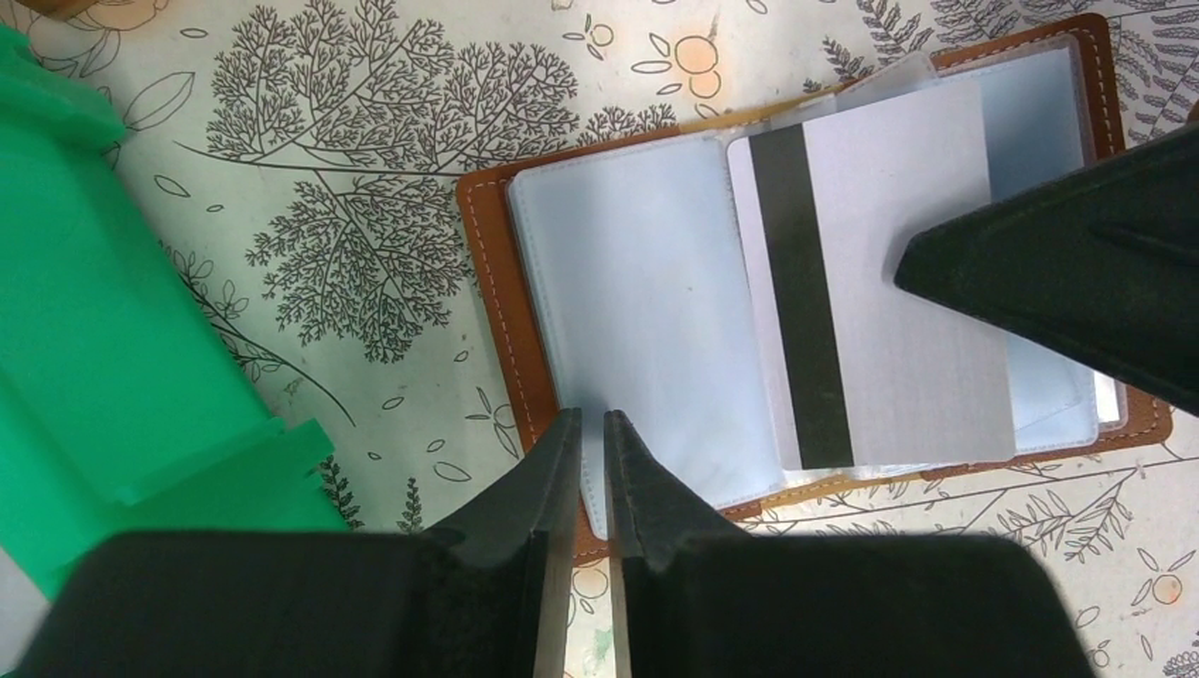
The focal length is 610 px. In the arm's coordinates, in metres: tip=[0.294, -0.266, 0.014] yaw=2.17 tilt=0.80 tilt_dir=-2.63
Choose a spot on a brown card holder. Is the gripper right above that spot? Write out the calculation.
Brown card holder: pixel (1147, 427)
Spot straight below the gripper: (592, 419)
Gap right in the picture ≈ 0.145 m
Gap up in the picture ≈ -0.004 m
Picture right, in the arm's axes = (cos(yaw), sin(yaw)) = (cos(2.17), sin(2.17)) = (-0.564, 0.826)
Picture up, in the arm's axes = (-sin(yaw), cos(yaw)) = (-0.826, -0.564)
Move = gap right × picture right + gap up × picture up = 0.145 × (-0.564, 0.826) + (-0.004) × (-0.826, -0.564) = (-0.078, 0.122) m
Target = tip + move = (0.294, -0.266) + (-0.078, 0.122) = (0.216, -0.144) m
Length of the move = √((-0.078)² + 0.122²) = 0.145 m
Lined up (within 0.02 m)? 0.145 ≥ 0.02, so no
